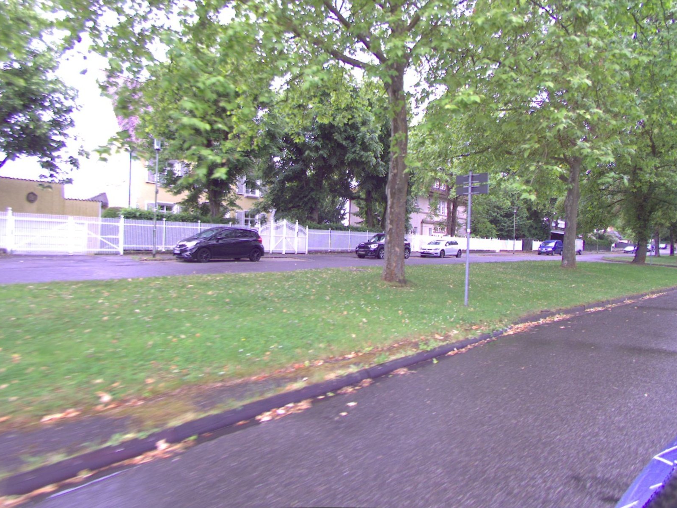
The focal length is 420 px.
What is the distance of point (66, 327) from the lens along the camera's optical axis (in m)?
5.47

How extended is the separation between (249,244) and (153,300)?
1169 centimetres

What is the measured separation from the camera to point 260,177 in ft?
105

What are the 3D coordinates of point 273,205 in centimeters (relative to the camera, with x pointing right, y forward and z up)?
(-493, 3149, 349)

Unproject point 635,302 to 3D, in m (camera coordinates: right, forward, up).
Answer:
(9.10, 13.09, -1.41)

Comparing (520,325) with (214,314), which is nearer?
(214,314)

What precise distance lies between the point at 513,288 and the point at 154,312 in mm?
10143

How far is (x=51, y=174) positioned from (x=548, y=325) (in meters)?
20.4

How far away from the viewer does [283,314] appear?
7.10 metres

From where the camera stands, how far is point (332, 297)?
8.87 m

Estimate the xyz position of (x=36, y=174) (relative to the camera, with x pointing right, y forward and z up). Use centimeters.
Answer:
(-1330, 1821, 336)

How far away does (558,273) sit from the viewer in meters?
18.4

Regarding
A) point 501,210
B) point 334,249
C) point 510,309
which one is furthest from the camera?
point 501,210

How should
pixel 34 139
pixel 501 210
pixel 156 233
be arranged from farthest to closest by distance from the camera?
pixel 501 210 → pixel 156 233 → pixel 34 139

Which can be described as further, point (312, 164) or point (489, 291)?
point (312, 164)

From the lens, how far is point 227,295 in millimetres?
8075

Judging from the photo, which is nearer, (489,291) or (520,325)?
(520,325)

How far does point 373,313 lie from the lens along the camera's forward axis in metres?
7.85

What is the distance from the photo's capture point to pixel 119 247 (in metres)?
19.8

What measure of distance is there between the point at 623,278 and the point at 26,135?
2571 centimetres

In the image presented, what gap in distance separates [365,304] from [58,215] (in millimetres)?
20656

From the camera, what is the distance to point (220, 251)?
59.0 feet

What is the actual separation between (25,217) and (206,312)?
49.5 ft
